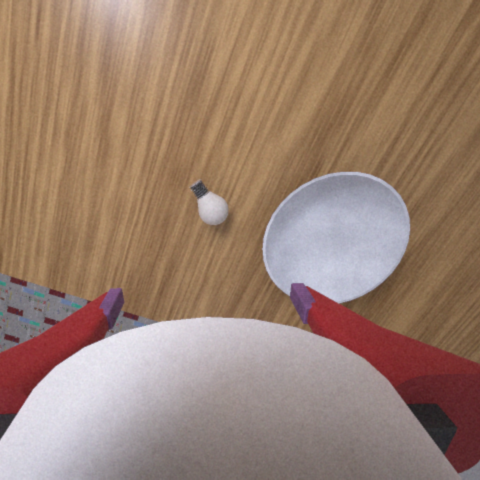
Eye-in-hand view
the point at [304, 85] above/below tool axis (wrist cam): 0.111 m up
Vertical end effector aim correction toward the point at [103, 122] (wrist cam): up
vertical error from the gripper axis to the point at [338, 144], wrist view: 0.053 m up
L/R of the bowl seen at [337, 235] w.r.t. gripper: right
